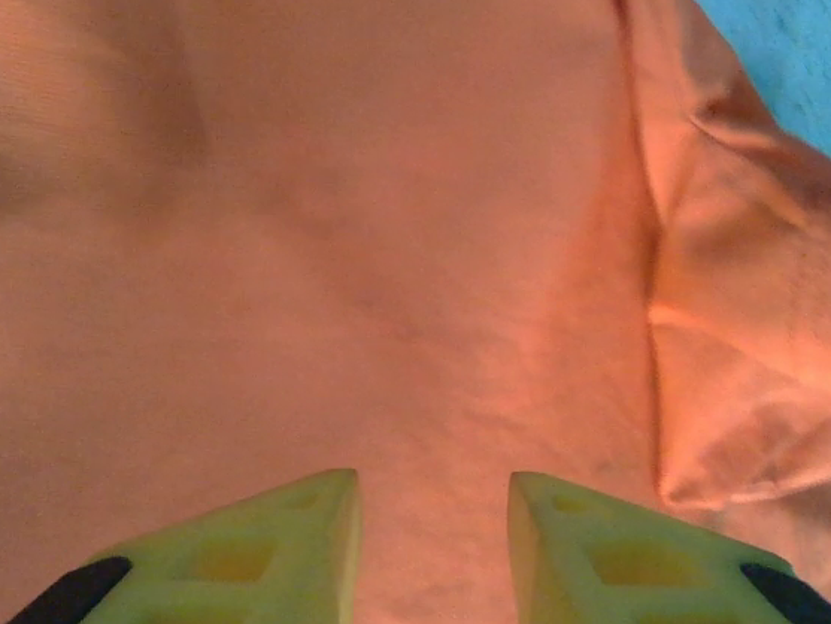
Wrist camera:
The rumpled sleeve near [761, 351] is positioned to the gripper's right.
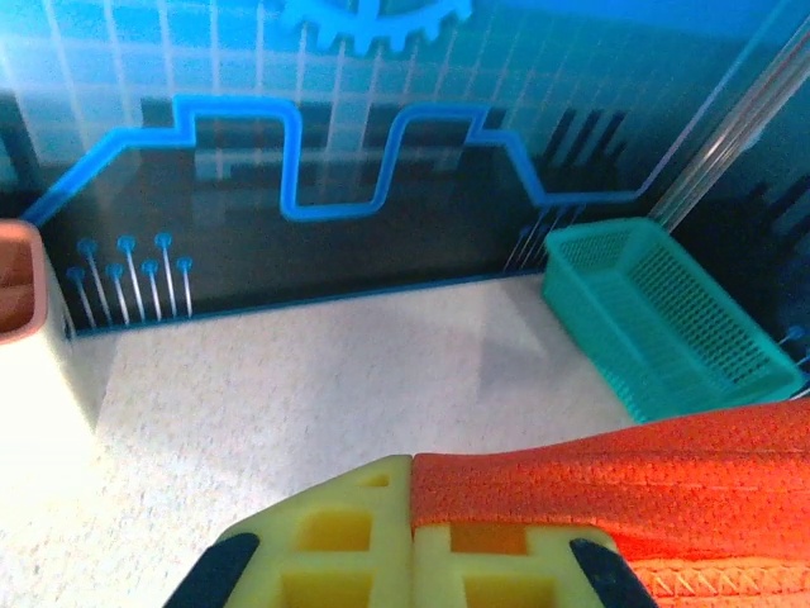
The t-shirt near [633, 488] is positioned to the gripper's right.
